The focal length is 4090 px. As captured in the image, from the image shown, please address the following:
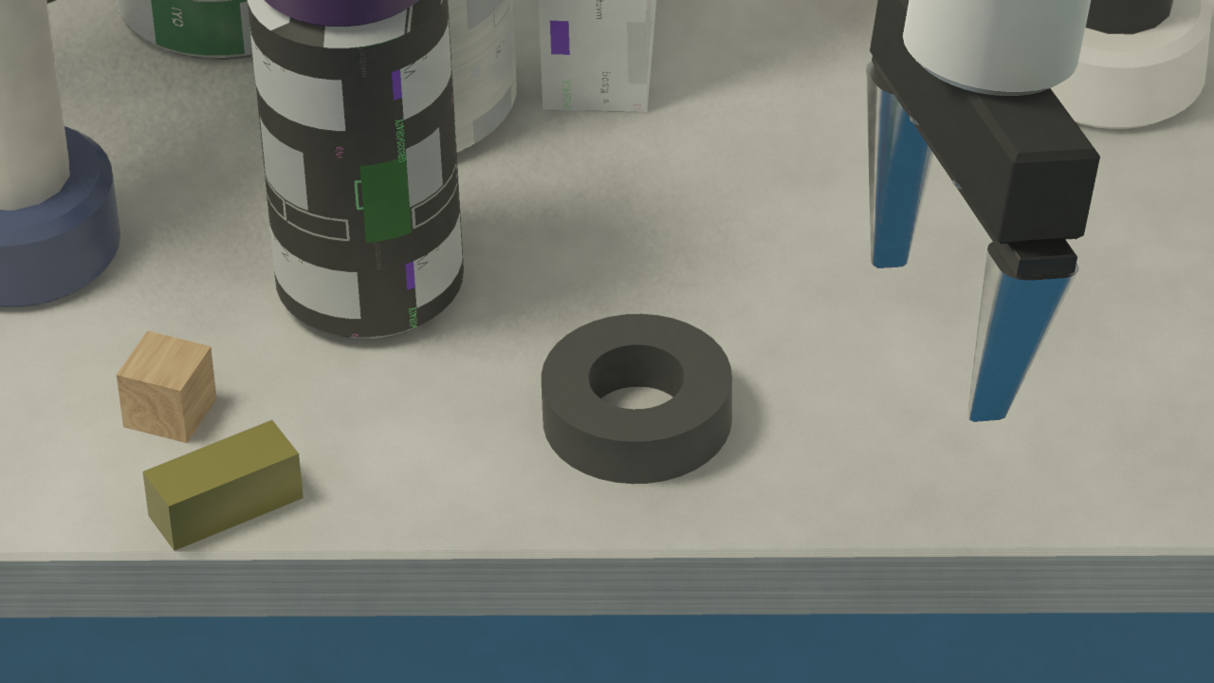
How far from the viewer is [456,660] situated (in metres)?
2.431

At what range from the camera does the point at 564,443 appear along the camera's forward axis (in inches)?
53.13

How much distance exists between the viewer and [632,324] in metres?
1.377

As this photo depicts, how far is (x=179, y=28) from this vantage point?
1.512 metres

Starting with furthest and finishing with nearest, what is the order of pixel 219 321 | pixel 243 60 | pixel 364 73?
pixel 243 60 > pixel 219 321 > pixel 364 73

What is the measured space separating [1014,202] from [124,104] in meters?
0.515

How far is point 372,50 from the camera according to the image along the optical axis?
1.316m

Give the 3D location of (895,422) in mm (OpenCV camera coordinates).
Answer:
(96, 27, 1366)

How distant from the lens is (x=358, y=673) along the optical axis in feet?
7.956

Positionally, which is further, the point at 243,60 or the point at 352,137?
the point at 243,60

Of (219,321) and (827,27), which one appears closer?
(219,321)

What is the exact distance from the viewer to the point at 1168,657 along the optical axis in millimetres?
2420

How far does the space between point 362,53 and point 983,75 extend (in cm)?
28.9

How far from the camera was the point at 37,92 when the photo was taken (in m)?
1.380

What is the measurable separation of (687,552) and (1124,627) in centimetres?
115.6

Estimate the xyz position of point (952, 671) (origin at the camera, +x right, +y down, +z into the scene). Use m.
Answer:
(0.204, 0.195, 2.416)

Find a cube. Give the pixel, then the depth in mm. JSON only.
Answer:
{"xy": [166, 386], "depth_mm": 1352}

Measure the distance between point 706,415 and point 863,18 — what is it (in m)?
0.249
